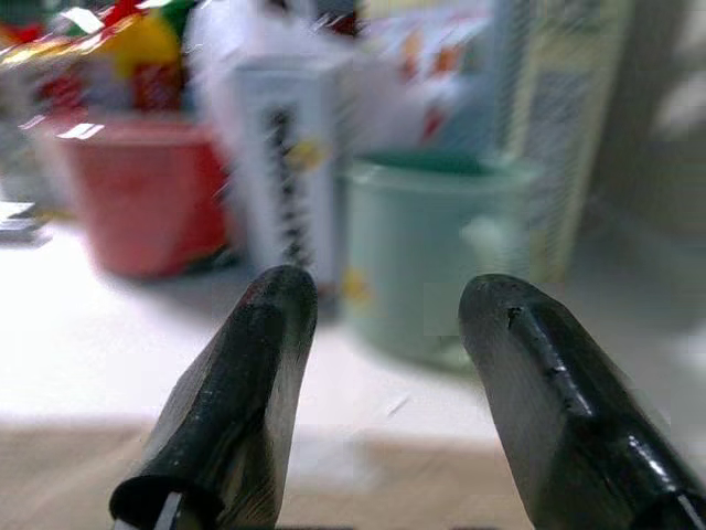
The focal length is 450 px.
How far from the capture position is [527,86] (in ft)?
0.67

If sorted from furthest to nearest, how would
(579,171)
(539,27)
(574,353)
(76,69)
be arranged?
(76,69) → (579,171) → (539,27) → (574,353)

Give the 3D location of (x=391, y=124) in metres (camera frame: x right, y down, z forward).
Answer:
(0.018, -0.063, 0.206)

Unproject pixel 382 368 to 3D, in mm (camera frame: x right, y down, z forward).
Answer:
(13, 46, 192)

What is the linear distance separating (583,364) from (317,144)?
0.14 meters

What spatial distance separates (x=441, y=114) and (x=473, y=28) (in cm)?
3.9

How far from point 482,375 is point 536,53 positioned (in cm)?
16.7

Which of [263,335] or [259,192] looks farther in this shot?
[259,192]

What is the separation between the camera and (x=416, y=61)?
0.751 feet

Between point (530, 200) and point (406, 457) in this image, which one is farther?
point (530, 200)

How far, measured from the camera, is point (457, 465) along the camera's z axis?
0.470ft

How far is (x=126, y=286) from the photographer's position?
0.836 feet

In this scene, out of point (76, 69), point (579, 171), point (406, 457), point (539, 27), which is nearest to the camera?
point (406, 457)

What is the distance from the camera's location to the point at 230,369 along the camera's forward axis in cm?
6.2

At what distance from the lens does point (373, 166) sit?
200 millimetres

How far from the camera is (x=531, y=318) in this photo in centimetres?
7.2

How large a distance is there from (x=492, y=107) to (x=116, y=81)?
246 millimetres

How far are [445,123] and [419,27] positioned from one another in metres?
0.05

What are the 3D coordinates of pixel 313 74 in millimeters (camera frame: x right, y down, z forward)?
(-16, -76, 182)

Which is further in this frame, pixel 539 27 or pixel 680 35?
pixel 680 35

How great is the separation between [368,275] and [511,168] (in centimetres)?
8.8

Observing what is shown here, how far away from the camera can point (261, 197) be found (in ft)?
0.67

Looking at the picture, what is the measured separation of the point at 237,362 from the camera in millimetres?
63
